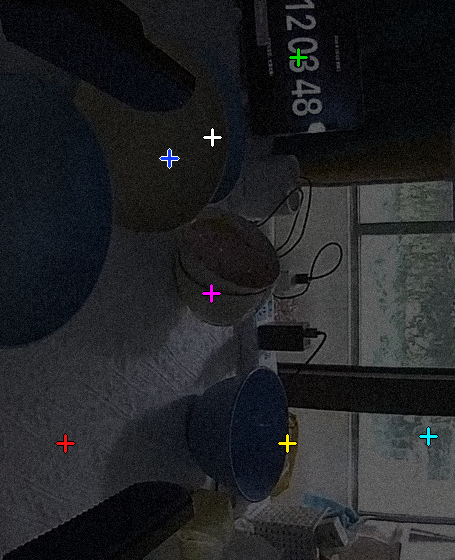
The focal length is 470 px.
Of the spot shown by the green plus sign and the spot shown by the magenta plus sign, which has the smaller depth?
The spot shown by the magenta plus sign
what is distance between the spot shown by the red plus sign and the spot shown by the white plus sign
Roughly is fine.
Approx. 340mm
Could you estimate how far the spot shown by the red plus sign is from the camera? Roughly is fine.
Approx. 381mm
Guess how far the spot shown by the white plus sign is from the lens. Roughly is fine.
Approx. 490mm
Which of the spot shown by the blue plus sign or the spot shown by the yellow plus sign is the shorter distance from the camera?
The spot shown by the blue plus sign
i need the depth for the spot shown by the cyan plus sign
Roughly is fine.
Approx. 2022mm
